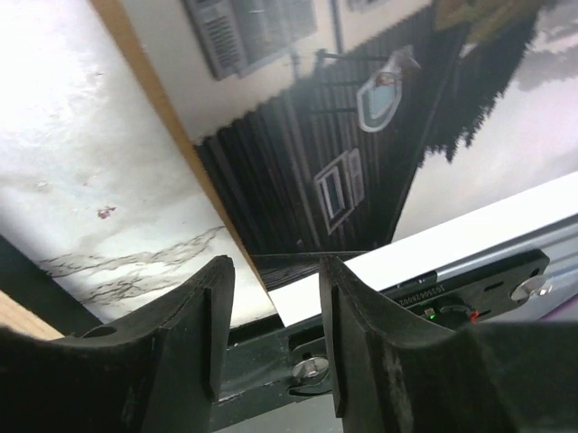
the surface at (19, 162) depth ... 4.5 in
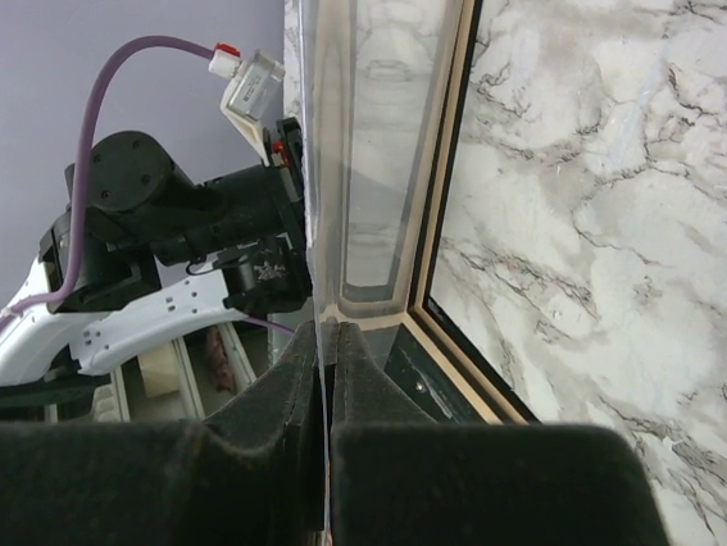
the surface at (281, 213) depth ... 15.4 in
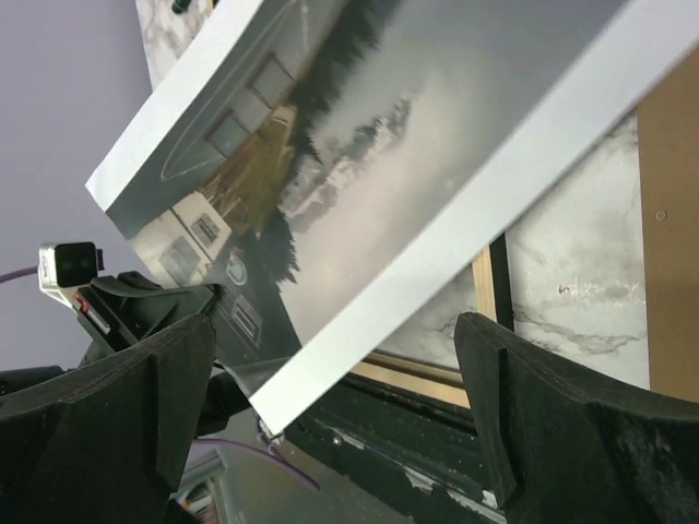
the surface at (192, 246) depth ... 14.4 in
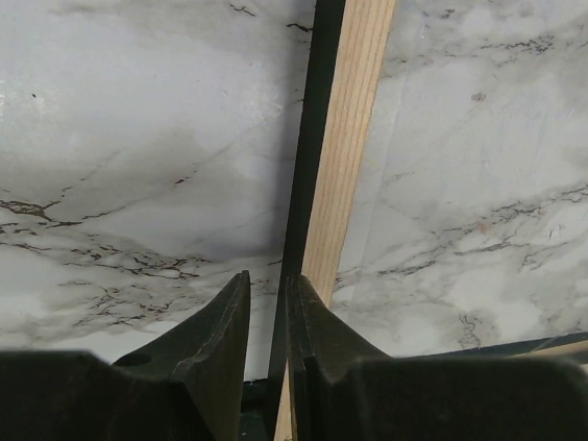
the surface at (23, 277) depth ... 5.4 in
